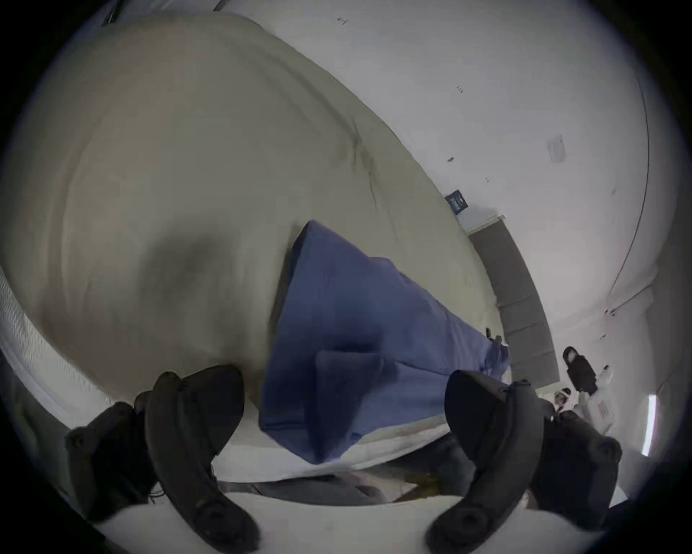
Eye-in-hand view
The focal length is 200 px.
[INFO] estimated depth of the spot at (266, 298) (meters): 0.130
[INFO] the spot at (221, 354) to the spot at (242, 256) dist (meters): 0.064
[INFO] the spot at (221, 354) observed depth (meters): 0.098
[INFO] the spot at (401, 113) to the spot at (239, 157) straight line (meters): 1.087
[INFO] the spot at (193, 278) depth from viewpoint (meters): 0.099
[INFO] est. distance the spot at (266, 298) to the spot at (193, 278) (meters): 0.050
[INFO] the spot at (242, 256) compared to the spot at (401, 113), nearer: spot at (242, 256)
